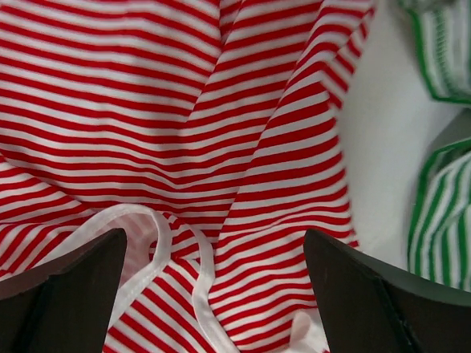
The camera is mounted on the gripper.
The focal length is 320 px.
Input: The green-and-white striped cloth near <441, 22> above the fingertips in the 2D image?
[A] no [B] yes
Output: [B]
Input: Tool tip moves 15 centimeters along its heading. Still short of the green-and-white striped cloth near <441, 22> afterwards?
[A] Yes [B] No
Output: [B]
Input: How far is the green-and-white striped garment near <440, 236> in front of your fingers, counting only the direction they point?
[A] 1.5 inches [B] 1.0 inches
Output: [B]
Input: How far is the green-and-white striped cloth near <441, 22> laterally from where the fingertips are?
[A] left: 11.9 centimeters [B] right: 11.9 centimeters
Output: [B]
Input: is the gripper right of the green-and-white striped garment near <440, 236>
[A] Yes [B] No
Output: [B]
